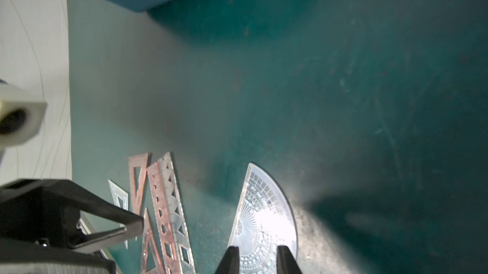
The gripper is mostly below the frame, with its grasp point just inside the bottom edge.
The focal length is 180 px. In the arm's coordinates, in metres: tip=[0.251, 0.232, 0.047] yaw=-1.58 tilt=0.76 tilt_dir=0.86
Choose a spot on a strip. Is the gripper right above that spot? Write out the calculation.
Strip: at (173, 263)
Going straight down, the gripper lands at: (287, 232)
Gap right in the picture ≈ -0.146 m
Gap up in the picture ≈ -0.069 m
Picture right, in the arm's axes = (cos(yaw), sin(yaw)) = (cos(-1.58), sin(-1.58)) = (-0.009, -1.000)
Picture up, in the arm's axes = (-sin(yaw), cos(yaw)) = (1.000, -0.009)
Move = gap right * picture right + gap up * picture up = -0.146 * (-0.009, -1.000) + (-0.069) * (1.000, -0.009) = (-0.068, 0.147) m
Goal = tip + move = (0.251, 0.232) + (-0.068, 0.147) = (0.183, 0.379) m
Distance to move = sqrt((-0.068)^2 + 0.147^2) = 0.162 m
Lined up (within 0.02 m)? 0.162 >= 0.02, so no
